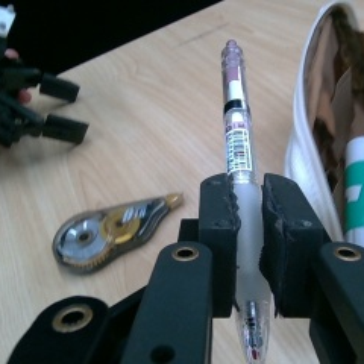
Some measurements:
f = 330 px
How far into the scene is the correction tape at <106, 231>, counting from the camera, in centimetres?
24.3cm
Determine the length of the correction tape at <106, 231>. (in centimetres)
10.3cm
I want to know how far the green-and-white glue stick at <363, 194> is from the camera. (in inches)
8.3in
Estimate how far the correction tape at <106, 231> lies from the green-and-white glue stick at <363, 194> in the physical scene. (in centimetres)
18.0cm
